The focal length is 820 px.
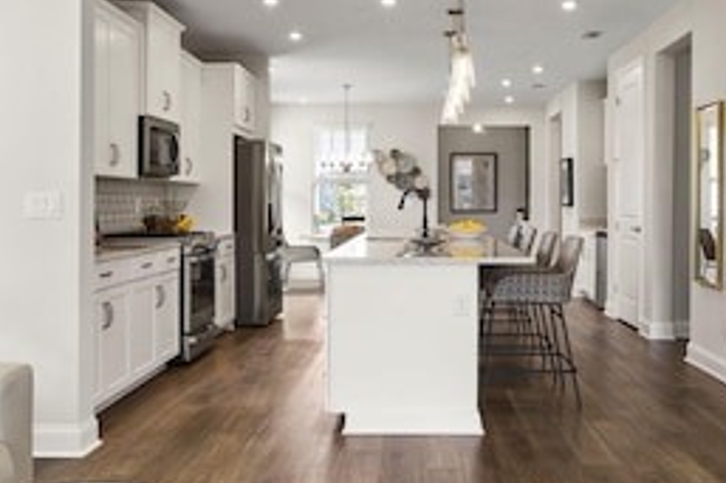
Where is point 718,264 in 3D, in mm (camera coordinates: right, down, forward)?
(2380, 147, 5342)

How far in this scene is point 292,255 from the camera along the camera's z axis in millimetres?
9831

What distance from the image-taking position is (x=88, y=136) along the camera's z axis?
3.94m

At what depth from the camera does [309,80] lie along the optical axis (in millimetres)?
9932

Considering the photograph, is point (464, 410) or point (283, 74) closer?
point (464, 410)

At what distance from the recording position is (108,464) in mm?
3704

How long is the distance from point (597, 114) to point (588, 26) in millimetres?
3000

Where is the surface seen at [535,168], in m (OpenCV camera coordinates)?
(2.62, -1.11, 12.19)

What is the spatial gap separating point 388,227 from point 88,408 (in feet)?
27.5

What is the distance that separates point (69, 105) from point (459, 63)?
2.24 m

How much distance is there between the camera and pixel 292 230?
481 inches

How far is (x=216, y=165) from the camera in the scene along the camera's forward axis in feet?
24.1

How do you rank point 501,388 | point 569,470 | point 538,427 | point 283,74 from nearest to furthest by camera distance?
1. point 569,470
2. point 538,427
3. point 501,388
4. point 283,74

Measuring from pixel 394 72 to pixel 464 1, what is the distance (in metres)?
3.22

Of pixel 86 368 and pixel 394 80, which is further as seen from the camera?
pixel 394 80

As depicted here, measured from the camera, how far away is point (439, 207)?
1232cm

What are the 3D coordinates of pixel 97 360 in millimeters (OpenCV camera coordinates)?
(-1353, 606, 4315)

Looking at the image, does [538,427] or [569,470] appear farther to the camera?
[538,427]

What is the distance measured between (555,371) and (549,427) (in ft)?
3.71

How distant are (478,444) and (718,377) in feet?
7.25

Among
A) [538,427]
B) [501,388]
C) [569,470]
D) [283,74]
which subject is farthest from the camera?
[283,74]

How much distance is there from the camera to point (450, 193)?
40.6 ft

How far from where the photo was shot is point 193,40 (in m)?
7.61
